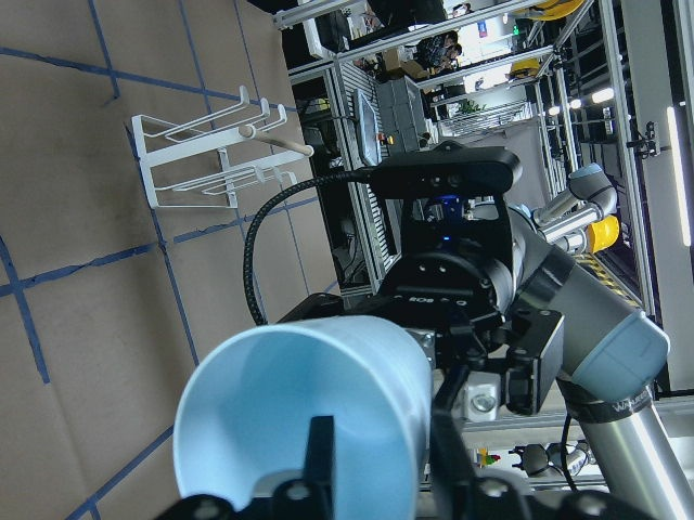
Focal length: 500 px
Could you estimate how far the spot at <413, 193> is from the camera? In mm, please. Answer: Around 295 millimeters.
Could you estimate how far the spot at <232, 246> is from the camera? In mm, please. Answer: Around 897 millimeters.
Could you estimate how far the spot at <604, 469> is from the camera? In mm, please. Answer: Around 458 millimeters.
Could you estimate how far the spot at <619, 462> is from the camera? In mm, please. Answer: Around 441 millimeters.
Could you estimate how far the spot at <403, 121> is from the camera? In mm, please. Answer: Around 2213 millimeters.
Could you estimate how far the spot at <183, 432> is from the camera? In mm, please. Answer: Around 155 millimeters.
